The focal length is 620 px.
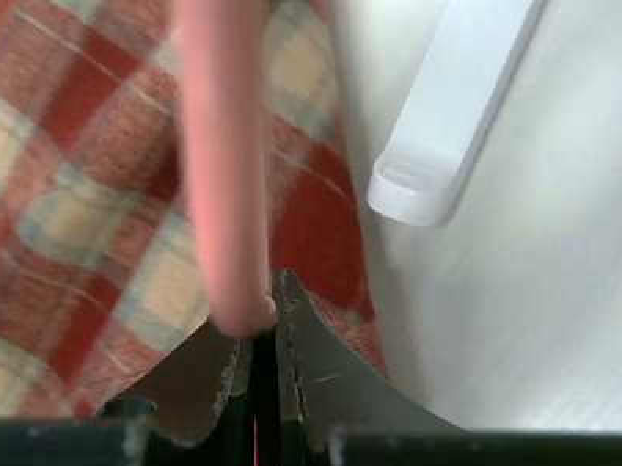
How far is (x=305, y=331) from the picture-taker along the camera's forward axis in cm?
10.6

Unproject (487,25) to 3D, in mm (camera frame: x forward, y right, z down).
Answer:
(269, 75, -88)

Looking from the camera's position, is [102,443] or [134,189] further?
[134,189]

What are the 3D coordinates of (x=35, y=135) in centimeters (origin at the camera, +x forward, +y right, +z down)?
(27.6, -12.8, -4.5)

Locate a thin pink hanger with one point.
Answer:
[219, 135]

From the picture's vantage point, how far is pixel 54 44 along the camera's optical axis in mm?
272

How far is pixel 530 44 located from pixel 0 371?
282mm

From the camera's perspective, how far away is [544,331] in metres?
0.241

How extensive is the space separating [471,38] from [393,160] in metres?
0.062

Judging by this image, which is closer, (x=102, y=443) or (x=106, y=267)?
(x=102, y=443)

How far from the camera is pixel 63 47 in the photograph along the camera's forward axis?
271mm

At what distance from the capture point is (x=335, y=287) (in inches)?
9.48

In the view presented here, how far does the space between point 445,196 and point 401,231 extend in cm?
2.4

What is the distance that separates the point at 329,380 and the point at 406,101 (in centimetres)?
21.2

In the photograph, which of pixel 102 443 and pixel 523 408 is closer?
pixel 102 443

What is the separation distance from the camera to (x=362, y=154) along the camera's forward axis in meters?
0.281

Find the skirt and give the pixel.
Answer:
(57,198)

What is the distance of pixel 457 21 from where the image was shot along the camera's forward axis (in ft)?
0.903

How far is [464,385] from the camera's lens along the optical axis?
24.3 centimetres
